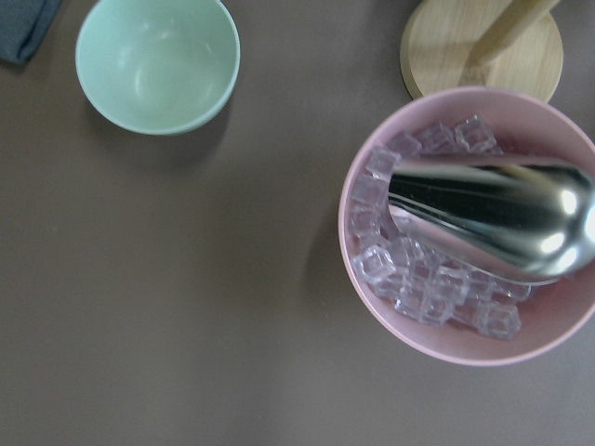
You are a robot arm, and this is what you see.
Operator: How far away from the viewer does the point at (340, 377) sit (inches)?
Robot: 15.2 in.
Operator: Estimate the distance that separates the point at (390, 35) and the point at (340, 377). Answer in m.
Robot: 0.320 m.
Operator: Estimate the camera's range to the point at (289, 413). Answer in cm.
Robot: 38.4 cm.
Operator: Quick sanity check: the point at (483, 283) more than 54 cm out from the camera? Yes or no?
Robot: No.
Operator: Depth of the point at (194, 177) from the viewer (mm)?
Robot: 396 mm.
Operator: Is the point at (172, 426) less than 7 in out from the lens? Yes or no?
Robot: No.
